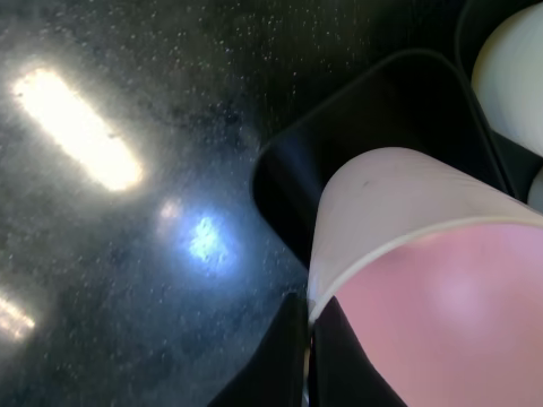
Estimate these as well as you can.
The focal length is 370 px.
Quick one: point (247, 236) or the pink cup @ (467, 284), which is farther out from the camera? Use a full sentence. When the pink cup @ (467, 284) and point (247, 236) are compared by camera distance, the farther is point (247, 236).
